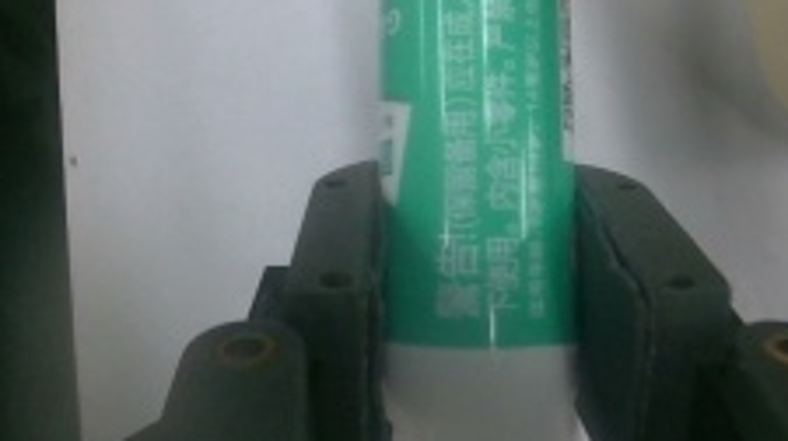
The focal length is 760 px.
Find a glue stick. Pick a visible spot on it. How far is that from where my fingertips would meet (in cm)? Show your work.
Where the fingertips would meet: at (465, 222), depth ≈ 11.2 cm
Glue stick: at (474, 36), depth ≈ 7.8 cm
Ahead = object depth - fingertip depth = 7.8 - 11.2 = -3.4 cm
Right of the fingertips ≈ -0.2 cm
Down from the fingertips ≈ -2.1 cm
Distance = √(ahead² + right² + down²) = √((-3.4)² + (-0.2)² + (-2.1)²) = 4.0 cm
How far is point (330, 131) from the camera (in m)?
0.16
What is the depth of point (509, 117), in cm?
7.8
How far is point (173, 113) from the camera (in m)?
0.17
